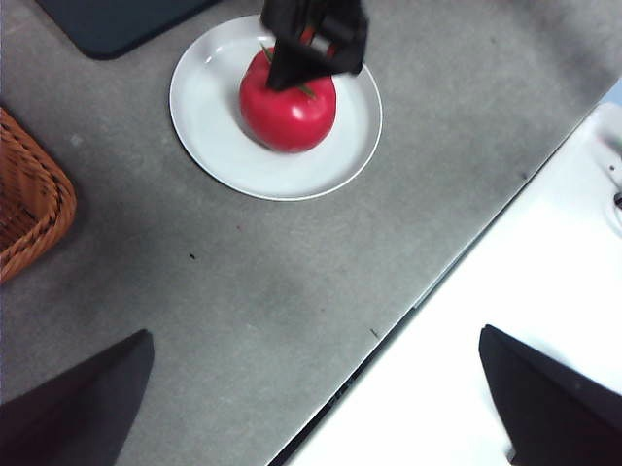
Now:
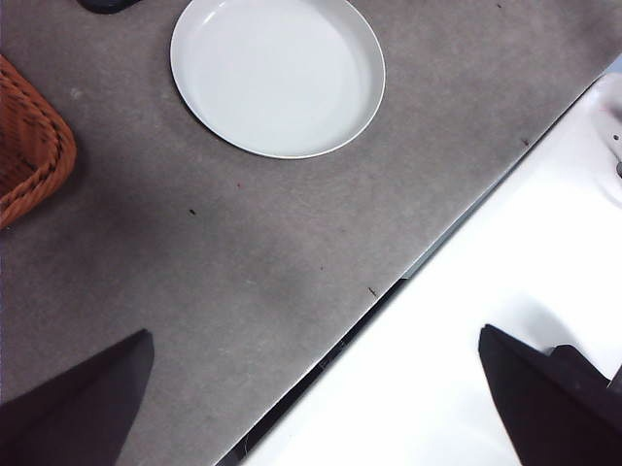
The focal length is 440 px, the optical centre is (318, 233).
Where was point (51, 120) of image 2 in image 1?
[50, 173]
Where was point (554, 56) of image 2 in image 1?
[549, 89]
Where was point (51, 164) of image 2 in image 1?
[51, 218]
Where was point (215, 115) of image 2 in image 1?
[214, 158]
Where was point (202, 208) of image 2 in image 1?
[202, 252]
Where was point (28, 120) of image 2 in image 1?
[28, 173]
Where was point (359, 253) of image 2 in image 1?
[360, 294]
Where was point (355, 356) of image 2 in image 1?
[358, 401]
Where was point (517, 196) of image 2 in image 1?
[517, 231]
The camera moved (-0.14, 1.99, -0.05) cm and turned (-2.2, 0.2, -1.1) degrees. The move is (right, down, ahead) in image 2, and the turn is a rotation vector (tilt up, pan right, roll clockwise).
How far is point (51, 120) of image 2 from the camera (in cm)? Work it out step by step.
Same point in image 1: (50, 173)
Lens distortion: small
With the camera's turn undone = (50, 173) rotated by (2.2, -0.2, 1.1) degrees = (48, 150)
Shift in y = 150 − 120 = 30 px
Pixels from centre = 150 − 233 = -83 px
Depth = (focal length × move down − pixels from centre × move ahead) / shift = (440 × 1.99 − (-83) × (-0.05)) / 30 = (875.6 − 4.15) / 30 = 871.45 / 30 = 29.0 cm
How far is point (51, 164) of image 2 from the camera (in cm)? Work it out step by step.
Same point in image 1: (51, 218)
Lens distortion: small
With the camera's turn undone = (51, 218) rotated by (2.2, -0.2, 1.1) degrees = (49, 196)
Shift in y = 196 − 164 = 32 px
Pixels from centre = 196 − 233 = -37 px
Depth = (focal length × move down − pixels from centre × move ahead) / shift = (440 × 1.99 − (-37) × (-0.05)) / 32 = (875.6 − 1.85) / 32 = 873.75 / 32 = 27.3 cm
